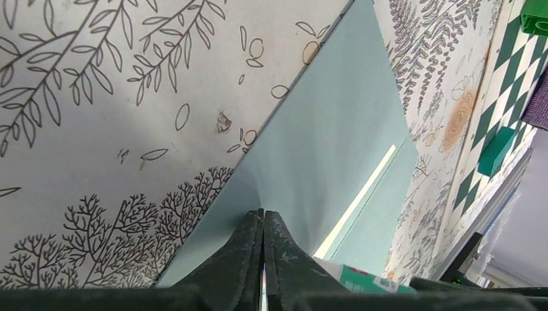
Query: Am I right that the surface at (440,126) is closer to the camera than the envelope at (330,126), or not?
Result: nope
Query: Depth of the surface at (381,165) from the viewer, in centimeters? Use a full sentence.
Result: From the viewpoint of this photo, the surface at (381,165) is 22.5 centimeters away.
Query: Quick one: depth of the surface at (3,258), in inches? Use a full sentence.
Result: The estimated depth of the surface at (3,258) from the camera is 3.4 inches.
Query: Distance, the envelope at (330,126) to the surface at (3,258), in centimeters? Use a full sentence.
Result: distance from the envelope at (330,126) to the surface at (3,258) is roughly 12.0 centimeters
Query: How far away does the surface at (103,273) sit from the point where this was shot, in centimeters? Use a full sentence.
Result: Along the camera's viewing axis, the surface at (103,273) is 10.9 centimeters out.
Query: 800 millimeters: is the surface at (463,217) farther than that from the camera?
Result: nope
